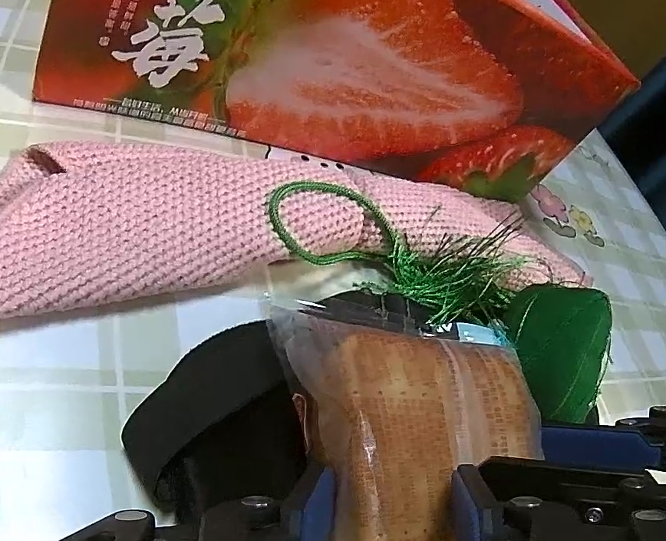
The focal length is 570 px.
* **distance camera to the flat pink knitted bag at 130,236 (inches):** 7.5
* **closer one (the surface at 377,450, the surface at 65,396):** surface at 377,450
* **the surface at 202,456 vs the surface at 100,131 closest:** surface at 202,456
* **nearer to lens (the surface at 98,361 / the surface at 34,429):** surface at 34,429
